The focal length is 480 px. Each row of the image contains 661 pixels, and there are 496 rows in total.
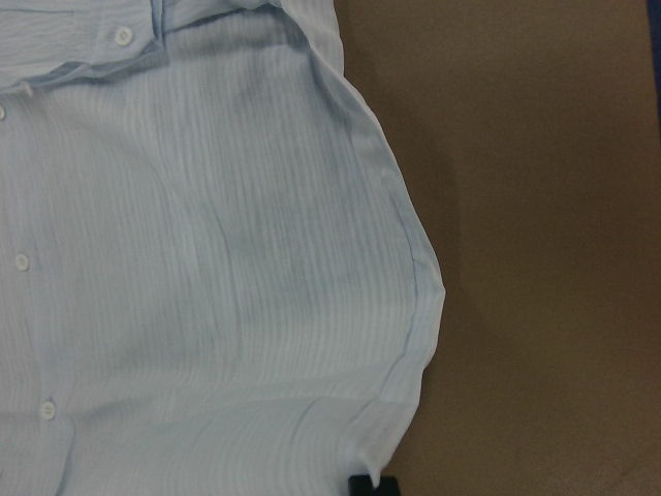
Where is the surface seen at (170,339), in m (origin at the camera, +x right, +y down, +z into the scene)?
(-0.108, 0.062, 0.321)

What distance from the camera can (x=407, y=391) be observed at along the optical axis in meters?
0.253

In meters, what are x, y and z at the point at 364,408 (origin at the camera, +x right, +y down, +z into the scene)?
(0.014, 0.072, 0.212)

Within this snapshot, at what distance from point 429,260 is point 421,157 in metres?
0.061

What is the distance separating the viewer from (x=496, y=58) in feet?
0.875

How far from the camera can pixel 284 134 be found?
0.296m

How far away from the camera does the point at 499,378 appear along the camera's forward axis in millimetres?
278

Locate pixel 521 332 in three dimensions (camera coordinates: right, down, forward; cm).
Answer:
(10.8, 4.9, 27.3)

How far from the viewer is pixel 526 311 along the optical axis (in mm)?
272

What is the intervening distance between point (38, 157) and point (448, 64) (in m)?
0.283

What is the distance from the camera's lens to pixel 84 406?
0.337m

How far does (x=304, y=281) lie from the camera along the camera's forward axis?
0.299 metres

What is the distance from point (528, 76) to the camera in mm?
263

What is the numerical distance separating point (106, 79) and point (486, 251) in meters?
0.268

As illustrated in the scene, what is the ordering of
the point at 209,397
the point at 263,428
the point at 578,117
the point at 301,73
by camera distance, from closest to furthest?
1. the point at 263,428
2. the point at 578,117
3. the point at 301,73
4. the point at 209,397

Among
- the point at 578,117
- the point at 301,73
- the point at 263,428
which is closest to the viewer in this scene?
the point at 263,428

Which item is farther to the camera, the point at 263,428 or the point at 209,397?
the point at 209,397

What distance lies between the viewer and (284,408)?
25.3cm

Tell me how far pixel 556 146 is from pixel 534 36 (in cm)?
6.1

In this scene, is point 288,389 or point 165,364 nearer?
point 288,389

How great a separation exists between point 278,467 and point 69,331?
0.219m

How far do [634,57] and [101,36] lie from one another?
32.1 cm

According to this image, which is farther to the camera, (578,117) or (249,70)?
(249,70)
